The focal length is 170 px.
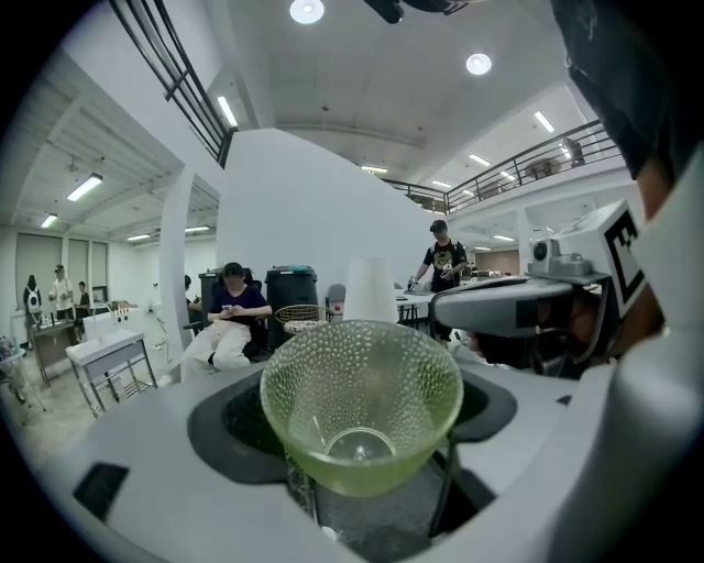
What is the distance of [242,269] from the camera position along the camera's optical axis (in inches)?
51.03

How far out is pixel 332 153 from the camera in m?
2.502

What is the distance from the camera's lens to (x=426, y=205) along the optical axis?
5.014 metres

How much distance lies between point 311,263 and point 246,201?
148.4 cm

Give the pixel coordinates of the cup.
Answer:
(363, 386)

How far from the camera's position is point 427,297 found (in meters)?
1.525

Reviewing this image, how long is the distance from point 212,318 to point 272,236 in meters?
1.596

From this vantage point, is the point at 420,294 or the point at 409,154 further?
the point at 409,154

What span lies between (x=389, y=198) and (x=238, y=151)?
2.889 m

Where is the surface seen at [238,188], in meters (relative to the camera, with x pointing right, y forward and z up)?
(-1.908, 2.199, 1.519)

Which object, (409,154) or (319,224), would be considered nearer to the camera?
(319,224)

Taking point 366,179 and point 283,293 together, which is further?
point 366,179

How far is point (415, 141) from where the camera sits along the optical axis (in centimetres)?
507.3

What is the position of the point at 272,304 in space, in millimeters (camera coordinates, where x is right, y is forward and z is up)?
(-936, 1774, -267)

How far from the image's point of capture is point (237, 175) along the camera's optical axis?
2.172 meters

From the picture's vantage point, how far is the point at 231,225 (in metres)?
2.221

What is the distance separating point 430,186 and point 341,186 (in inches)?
265.22

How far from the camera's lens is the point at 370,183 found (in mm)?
2692
